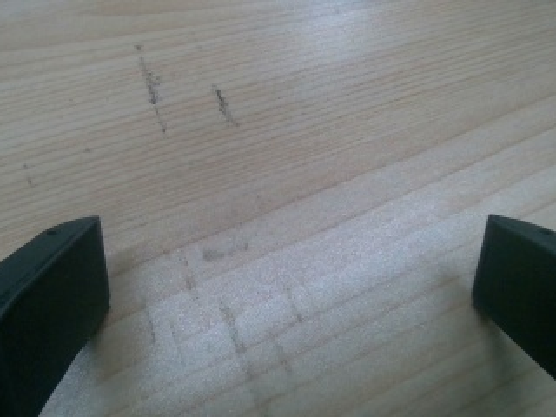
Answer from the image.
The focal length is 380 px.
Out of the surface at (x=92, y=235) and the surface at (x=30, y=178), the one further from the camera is the surface at (x=30, y=178).
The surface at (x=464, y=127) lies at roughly 4.9 inches from the camera.
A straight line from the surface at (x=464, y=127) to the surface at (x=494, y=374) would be 2.9 inches long.
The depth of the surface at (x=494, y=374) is 3.6 inches.
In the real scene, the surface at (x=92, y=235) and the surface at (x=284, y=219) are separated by 2.0 inches, point to point.
